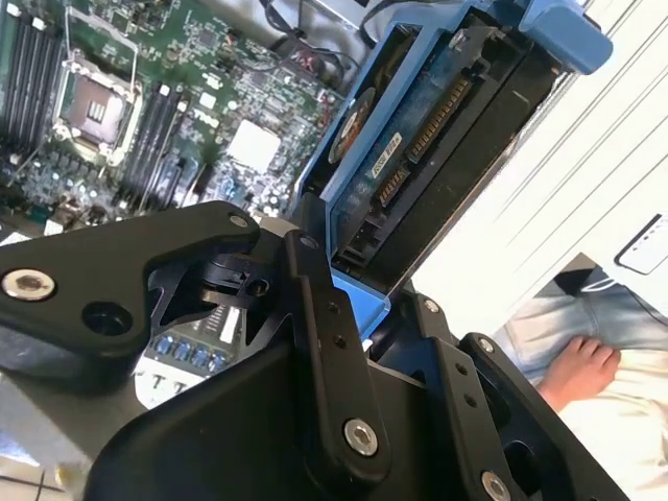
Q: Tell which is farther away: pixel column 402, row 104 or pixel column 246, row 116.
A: Pixel column 246, row 116 is the farther one.
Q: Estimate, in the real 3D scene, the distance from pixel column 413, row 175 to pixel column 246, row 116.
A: 14.2 in
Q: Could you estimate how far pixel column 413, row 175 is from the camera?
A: Roughly 4.5 in from the viewpoint.
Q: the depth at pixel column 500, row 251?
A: Somewhere near 21.8 in.
